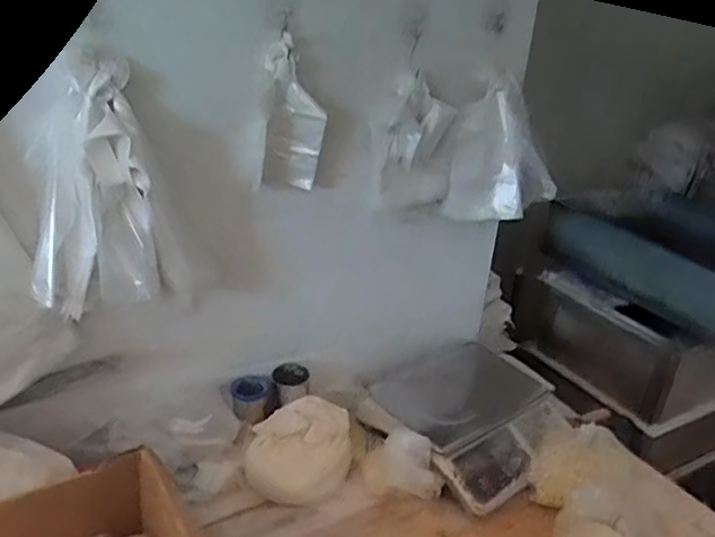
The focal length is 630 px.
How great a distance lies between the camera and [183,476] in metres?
1.095

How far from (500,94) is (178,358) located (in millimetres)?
748

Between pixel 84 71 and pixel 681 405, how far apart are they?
163.2 centimetres

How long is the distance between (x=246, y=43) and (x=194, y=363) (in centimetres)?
54.4

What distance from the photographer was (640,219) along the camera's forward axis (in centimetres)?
217.1

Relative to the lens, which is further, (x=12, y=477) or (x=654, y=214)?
(x=654, y=214)

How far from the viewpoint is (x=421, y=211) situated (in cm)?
125.0

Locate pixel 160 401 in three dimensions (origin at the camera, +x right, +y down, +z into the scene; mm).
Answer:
(-335, 226, 1071)

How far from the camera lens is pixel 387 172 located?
1116 millimetres

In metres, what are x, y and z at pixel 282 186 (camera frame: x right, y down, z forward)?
(-0.125, -0.136, 1.046)

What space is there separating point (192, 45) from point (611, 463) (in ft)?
3.303

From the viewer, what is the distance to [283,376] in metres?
1.199

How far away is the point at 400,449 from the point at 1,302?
67.9cm

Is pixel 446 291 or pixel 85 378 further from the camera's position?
pixel 446 291

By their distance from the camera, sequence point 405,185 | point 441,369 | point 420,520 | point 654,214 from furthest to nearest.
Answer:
point 654,214 > point 441,369 > point 405,185 > point 420,520

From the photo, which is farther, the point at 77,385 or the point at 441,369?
the point at 441,369

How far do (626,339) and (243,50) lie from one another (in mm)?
1183

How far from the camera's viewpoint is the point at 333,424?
1.156m

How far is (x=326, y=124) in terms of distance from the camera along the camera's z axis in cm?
101.3

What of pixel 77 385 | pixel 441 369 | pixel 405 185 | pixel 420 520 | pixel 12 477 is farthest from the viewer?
pixel 441 369

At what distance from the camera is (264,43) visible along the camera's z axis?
0.953m

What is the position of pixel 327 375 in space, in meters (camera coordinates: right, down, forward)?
(-0.061, 0.219, 1.291)

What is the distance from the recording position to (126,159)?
830 mm
